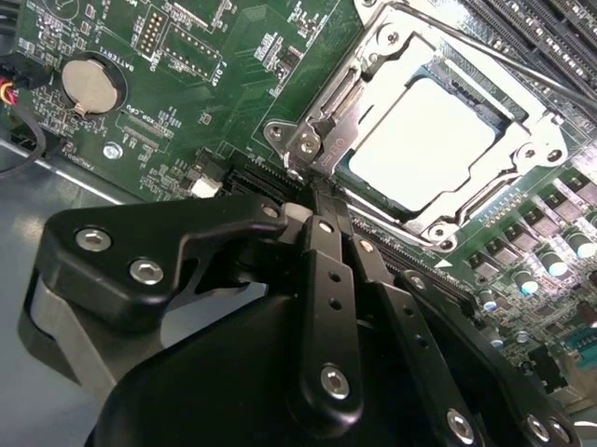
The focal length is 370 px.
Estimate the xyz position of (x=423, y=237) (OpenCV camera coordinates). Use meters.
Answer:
(0.057, 0.007, 0.167)

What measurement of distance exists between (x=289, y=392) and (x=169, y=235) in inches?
1.65

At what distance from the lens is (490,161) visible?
0.140m

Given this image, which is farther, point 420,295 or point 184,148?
point 184,148

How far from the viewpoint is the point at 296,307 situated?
83 millimetres

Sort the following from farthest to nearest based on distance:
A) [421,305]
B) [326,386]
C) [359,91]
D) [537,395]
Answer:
[359,91] > [421,305] > [537,395] > [326,386]

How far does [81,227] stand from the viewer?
0.235ft

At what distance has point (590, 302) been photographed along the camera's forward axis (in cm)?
18.7

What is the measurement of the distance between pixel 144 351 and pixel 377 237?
0.125 meters

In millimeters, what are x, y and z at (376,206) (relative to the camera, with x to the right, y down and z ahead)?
(34, -7, 160)

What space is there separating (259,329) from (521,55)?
0.405ft

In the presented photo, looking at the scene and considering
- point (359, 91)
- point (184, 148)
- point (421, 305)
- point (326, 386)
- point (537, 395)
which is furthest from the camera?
point (184, 148)

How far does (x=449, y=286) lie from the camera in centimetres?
18.2

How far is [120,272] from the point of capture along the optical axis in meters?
0.067

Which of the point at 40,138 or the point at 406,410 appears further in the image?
the point at 40,138

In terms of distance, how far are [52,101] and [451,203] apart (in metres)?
0.165

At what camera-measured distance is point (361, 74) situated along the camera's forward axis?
12.6cm

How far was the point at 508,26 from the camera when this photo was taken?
118 mm

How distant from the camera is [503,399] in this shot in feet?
0.269

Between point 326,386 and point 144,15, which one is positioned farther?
point 144,15

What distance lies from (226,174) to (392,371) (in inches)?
3.73

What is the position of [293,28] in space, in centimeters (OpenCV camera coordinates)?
(-0.1, -6.5, 12.4)
